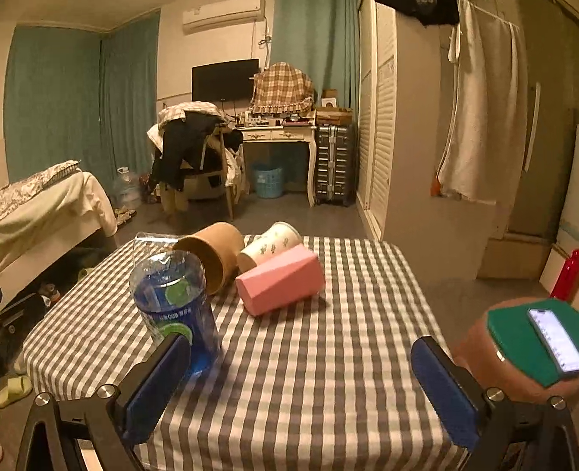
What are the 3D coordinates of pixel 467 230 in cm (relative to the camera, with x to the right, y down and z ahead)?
(89.4, -4.6, 112.1)

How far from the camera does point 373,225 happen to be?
1650mm

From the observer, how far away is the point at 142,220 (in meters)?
2.176

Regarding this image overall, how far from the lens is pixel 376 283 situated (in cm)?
36.0

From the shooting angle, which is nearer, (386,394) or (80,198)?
(386,394)

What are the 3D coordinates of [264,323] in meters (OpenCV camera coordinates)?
(-0.029, 0.102, 0.298)

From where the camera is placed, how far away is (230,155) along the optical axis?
6.195 ft

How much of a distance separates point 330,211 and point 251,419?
210.3 centimetres

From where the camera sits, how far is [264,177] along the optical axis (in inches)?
98.69

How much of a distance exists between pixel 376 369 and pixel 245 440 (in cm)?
14.2

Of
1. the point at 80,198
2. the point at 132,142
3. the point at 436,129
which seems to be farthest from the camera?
the point at 132,142

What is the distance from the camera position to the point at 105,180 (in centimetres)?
304.9

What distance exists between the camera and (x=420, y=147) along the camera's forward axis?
1.014 meters

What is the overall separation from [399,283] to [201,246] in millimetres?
295

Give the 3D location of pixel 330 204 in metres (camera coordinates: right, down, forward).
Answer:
(0.371, -0.284, 2.399)

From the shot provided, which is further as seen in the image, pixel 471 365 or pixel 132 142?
pixel 132 142

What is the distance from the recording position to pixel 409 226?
3.824 feet

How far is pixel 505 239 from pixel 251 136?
6.767 ft

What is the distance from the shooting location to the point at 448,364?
0.240 ft

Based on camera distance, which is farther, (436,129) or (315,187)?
(315,187)

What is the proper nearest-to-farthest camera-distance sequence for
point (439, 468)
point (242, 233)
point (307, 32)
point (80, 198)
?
point (439, 468) < point (80, 198) < point (242, 233) < point (307, 32)

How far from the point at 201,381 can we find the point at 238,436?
2.78 inches

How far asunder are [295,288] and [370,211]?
1706 mm
